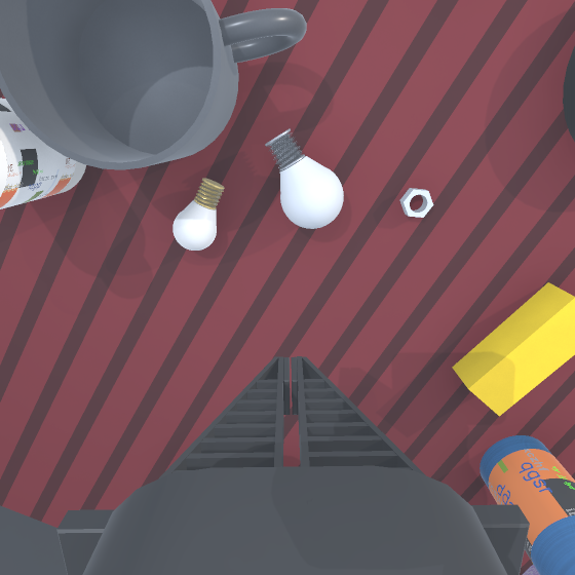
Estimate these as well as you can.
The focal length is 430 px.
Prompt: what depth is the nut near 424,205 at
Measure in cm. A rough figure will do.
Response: 26 centimeters

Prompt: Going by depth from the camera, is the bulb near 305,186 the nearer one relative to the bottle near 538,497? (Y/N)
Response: Y

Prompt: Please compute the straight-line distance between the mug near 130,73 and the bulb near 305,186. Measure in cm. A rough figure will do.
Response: 12 centimeters

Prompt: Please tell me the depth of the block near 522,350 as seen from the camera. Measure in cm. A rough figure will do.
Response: 27 centimeters

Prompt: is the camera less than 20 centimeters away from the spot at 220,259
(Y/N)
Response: N

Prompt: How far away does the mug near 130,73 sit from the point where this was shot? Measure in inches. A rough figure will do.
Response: 9 inches

